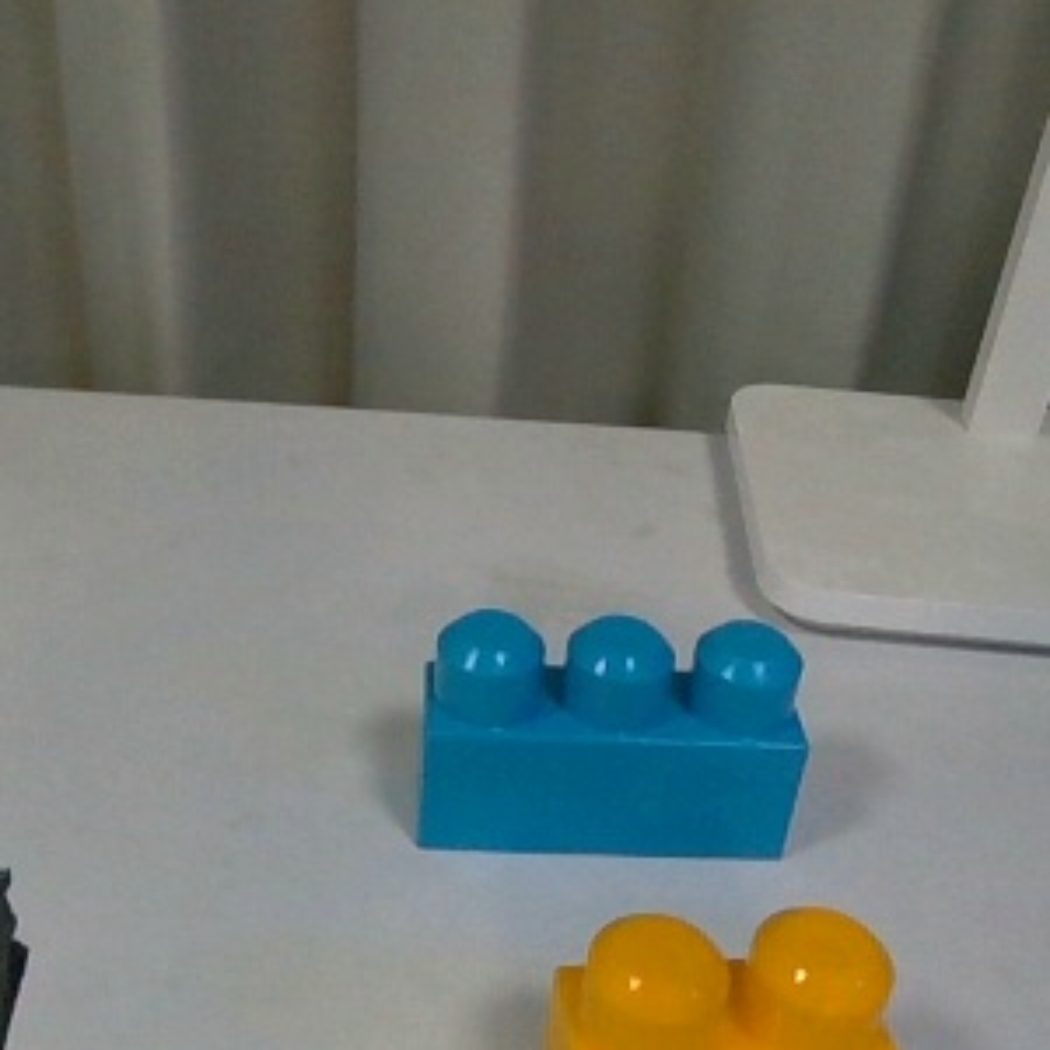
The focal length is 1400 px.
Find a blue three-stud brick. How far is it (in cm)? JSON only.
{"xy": [607, 754], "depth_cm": 35.4}
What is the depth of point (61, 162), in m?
0.62
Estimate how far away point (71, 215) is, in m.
0.64
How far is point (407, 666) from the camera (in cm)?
44.5
